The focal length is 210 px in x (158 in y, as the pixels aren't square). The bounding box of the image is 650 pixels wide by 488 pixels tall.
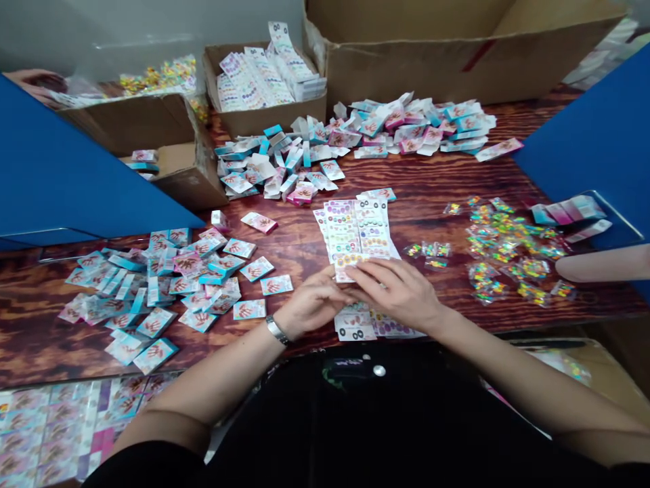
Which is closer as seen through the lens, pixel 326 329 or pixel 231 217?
pixel 326 329

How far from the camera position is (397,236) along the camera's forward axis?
19.20 inches

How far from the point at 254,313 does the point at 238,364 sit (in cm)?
14.5

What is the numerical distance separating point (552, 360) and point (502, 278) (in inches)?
11.29

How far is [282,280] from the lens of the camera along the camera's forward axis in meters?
0.414

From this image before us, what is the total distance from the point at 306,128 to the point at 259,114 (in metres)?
0.120

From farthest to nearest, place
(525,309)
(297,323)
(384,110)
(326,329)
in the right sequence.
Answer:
(384,110) → (525,309) → (326,329) → (297,323)

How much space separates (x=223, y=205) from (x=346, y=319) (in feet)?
1.417

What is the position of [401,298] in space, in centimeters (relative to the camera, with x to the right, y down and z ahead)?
(9.2, 8.8, 26.8)

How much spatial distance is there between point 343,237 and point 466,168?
1.374ft

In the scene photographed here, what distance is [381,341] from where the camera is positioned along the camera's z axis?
0.367 metres

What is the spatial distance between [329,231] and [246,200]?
237mm

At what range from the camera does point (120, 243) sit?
0.461 meters

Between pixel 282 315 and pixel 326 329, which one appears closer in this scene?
pixel 282 315

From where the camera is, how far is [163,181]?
0.372 metres

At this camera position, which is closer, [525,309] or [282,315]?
[282,315]

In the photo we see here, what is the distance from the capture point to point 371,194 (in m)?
0.516

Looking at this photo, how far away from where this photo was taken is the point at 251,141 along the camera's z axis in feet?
1.535

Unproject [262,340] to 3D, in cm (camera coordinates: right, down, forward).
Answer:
(-8.1, 16.7, 26.9)

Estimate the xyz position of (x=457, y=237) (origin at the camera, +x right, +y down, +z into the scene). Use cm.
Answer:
(29.2, -1.9, 49.6)

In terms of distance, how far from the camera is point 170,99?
1.487 ft

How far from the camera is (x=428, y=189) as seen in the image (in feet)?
1.795

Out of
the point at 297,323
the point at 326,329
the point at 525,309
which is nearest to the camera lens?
the point at 297,323
